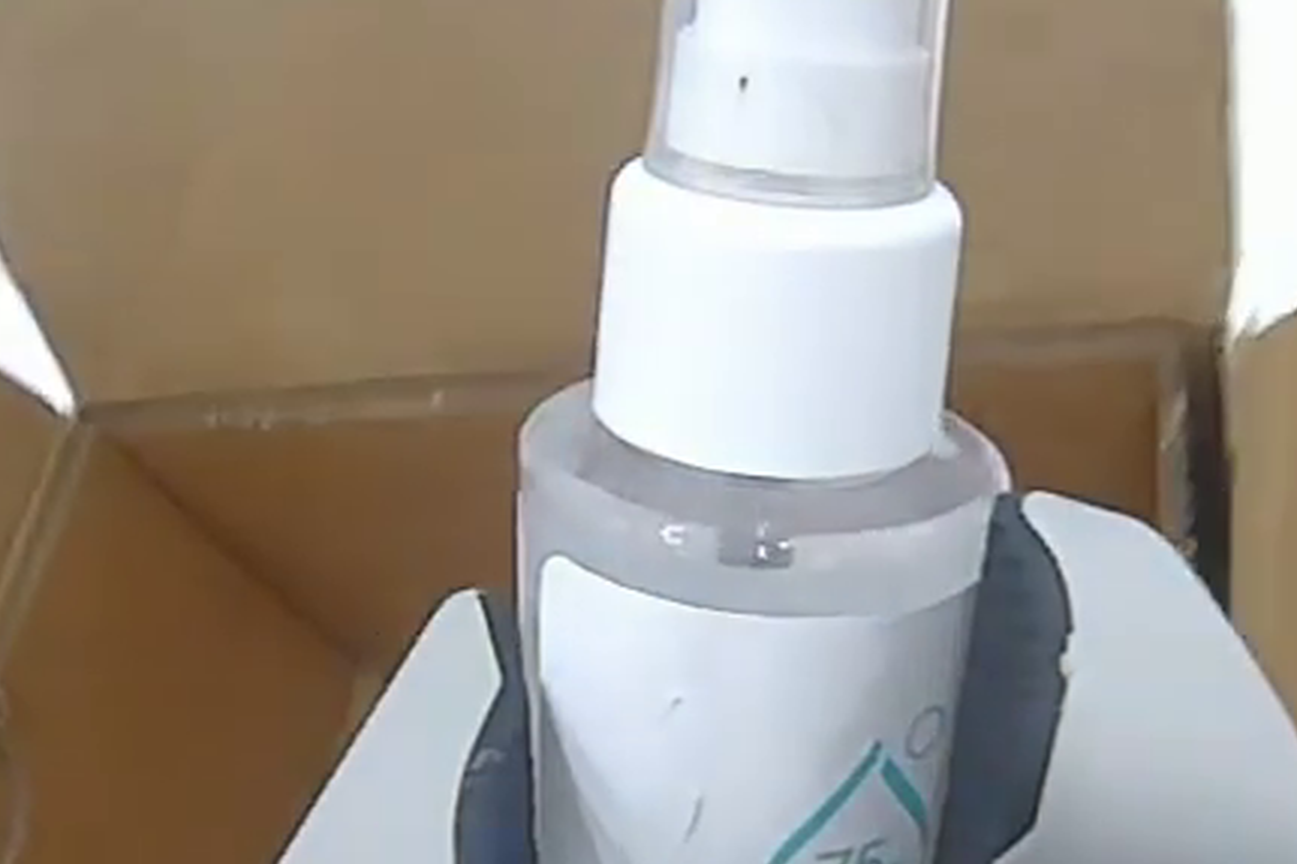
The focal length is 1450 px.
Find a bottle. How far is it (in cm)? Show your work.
Location: (753, 513)
Endpoints: (522, 552), (982, 552)
Size in pixels = 982 - 522 = 460 px
Actual size ~ 3.5 cm
Distance = focal length * actual size / size in pixels = 1450 * 3.5 / 460 = 11.0 cm
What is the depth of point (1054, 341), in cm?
31.5
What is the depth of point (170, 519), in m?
0.43
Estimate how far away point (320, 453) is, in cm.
39.5
